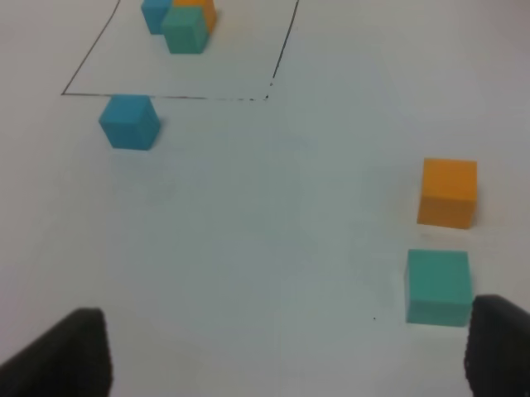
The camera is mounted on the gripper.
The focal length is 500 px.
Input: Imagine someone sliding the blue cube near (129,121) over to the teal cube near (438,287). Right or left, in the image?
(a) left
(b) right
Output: b
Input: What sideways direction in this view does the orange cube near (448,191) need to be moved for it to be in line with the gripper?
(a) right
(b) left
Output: b
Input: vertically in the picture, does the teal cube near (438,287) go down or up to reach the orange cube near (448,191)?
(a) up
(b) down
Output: a
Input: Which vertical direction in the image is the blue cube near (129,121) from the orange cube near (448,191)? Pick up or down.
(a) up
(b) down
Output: a
